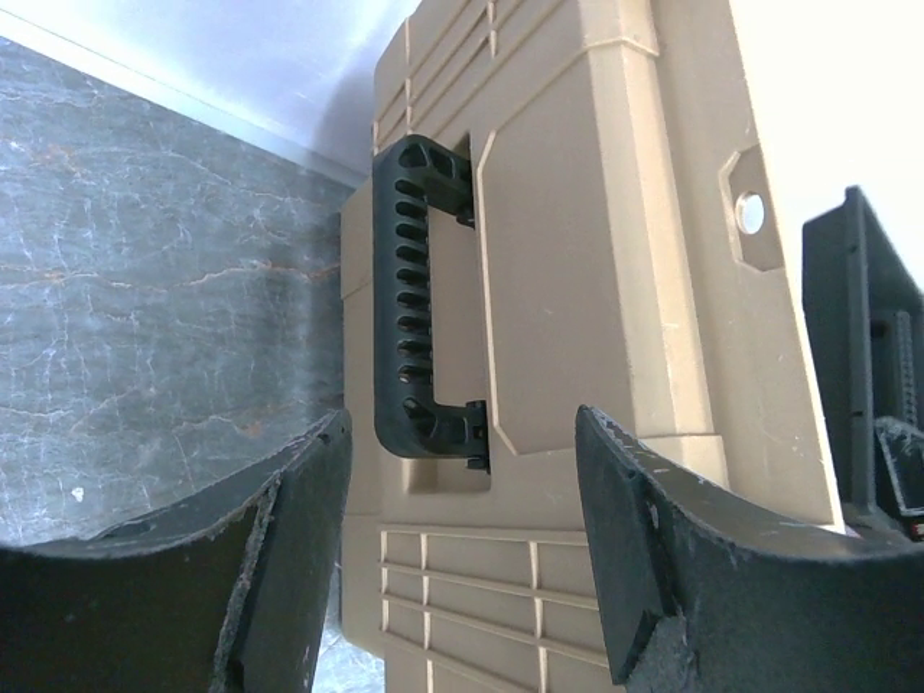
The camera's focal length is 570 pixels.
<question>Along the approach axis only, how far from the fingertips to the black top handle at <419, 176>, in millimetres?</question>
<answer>About 131 mm.</answer>
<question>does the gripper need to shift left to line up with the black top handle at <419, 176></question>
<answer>Yep.</answer>
